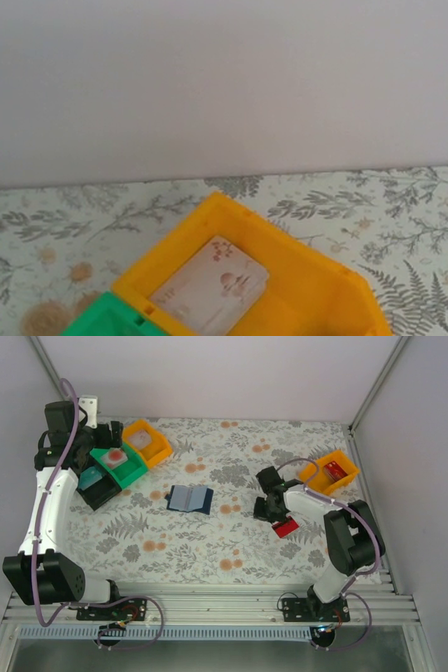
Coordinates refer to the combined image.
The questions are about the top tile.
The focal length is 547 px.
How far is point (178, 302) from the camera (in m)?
0.420
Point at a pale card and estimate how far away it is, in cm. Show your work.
Pixel: (210, 287)
Opposite edges: (185, 263), (244, 315)
Size in the image = √((244 - 185)² + (315 - 263)²) = 79 px
Actual size ≈ 6.2 cm
Depth = focal length × actual size / size in the image = 547 × 6.2 / 79 = 42.9 cm
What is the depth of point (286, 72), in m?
0.461
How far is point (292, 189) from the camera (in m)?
0.547
